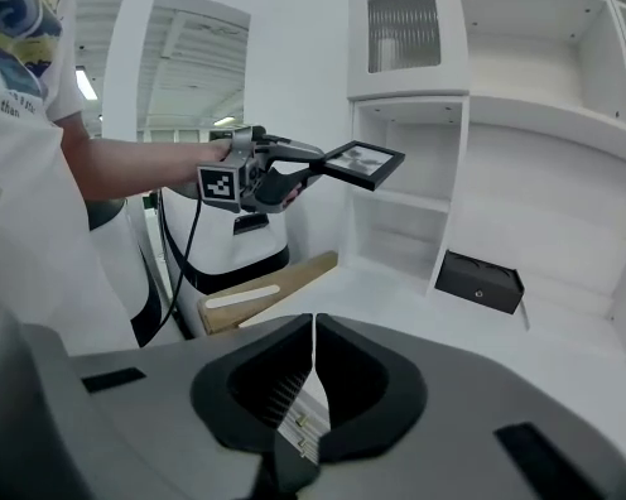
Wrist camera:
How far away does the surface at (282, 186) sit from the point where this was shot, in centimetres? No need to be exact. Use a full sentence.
The distance from the camera to the surface at (282, 186) is 26 centimetres.

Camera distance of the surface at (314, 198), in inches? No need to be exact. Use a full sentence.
From the viewpoint of this photo, the surface at (314, 198) is 37 inches away.

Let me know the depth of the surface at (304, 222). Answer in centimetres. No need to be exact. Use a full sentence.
From where the picture was taken, the surface at (304, 222) is about 104 centimetres away.

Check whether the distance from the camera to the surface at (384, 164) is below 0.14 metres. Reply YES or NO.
NO.

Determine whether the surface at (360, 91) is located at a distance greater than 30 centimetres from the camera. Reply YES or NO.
YES.

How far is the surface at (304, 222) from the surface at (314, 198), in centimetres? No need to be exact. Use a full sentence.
The surface at (304, 222) and the surface at (314, 198) are 16 centimetres apart.

